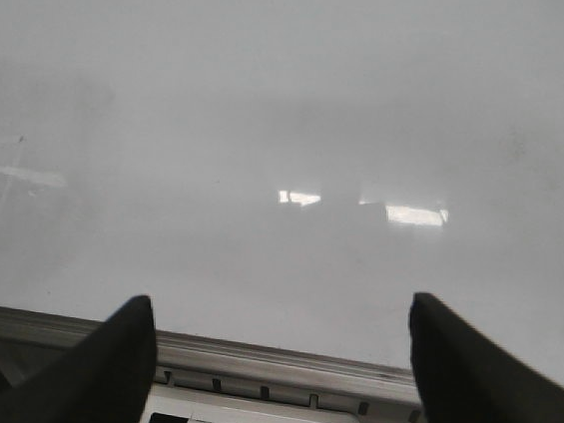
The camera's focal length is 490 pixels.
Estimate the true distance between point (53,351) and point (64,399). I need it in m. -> Close to 0.267 m.
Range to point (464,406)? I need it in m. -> Point (464,406) sits about 0.087 m away.
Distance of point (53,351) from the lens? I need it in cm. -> Its depth is about 30.9 cm.
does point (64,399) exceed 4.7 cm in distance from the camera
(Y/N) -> Y
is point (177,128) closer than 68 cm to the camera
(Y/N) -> Y
